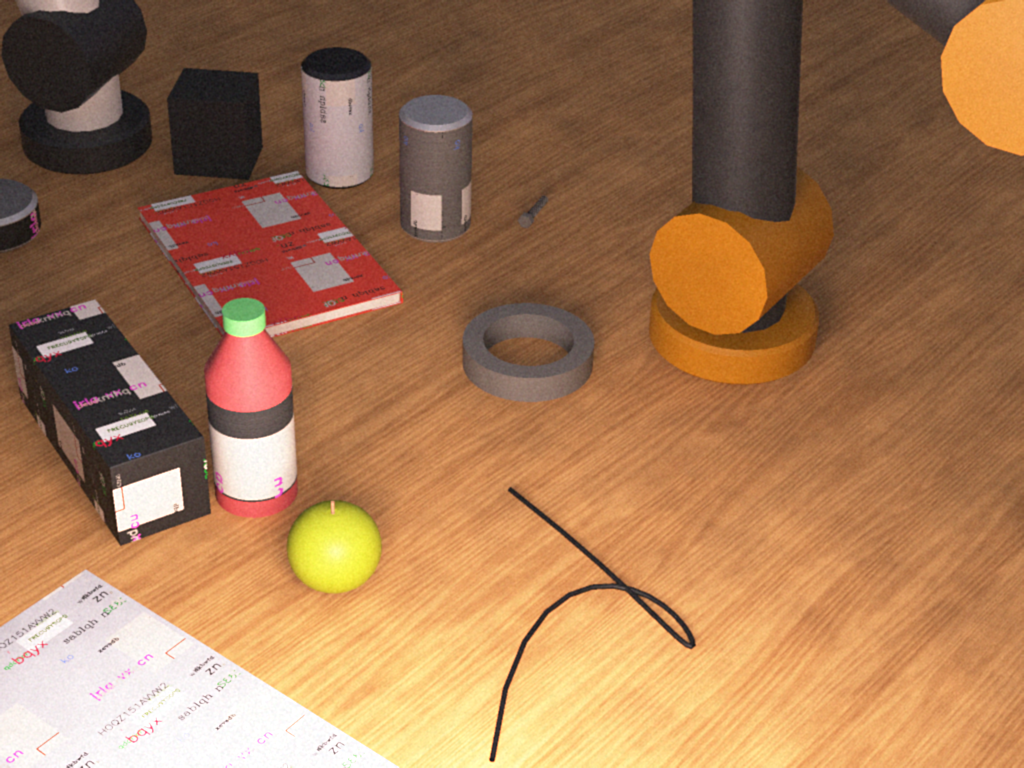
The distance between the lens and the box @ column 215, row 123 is 1.72 m.
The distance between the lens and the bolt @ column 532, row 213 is 1.70 m.
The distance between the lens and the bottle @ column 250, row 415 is 1.30 m.
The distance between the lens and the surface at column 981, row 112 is 1.22 m.
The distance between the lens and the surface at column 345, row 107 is 1.69 m.
